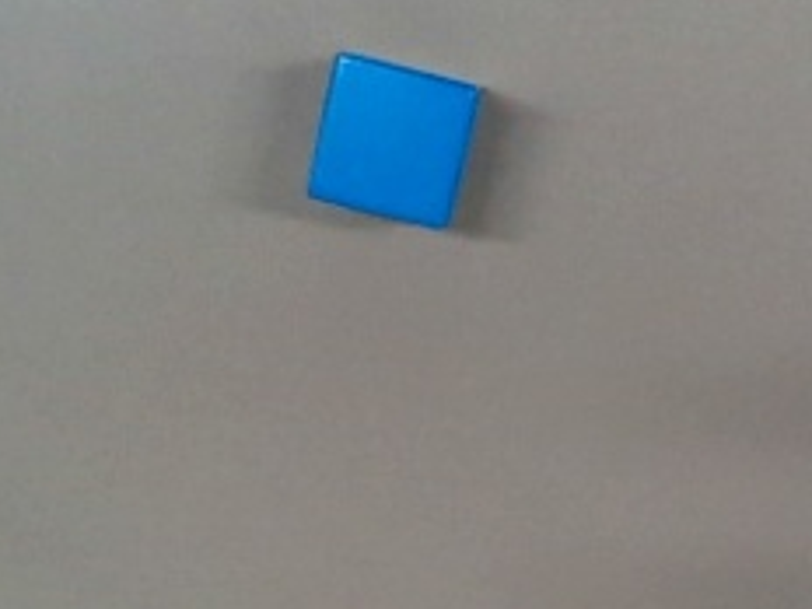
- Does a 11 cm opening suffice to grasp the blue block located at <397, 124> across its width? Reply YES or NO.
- YES
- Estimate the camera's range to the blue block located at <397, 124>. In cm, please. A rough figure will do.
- 45 cm
